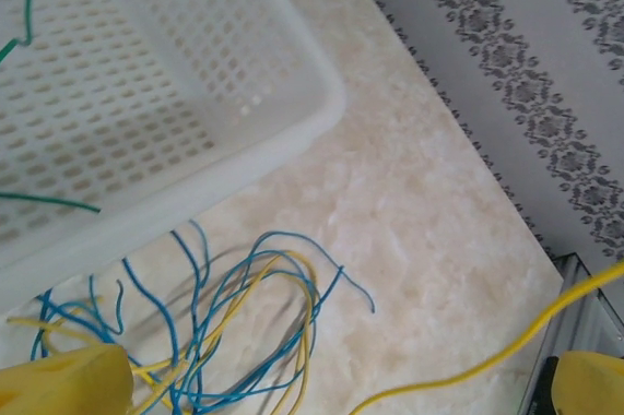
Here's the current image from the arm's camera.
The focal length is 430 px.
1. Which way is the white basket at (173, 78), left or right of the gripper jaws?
Left, I think.
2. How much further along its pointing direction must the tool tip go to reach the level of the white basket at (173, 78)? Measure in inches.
Something like 10.8 inches.
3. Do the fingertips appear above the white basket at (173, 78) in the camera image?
No.
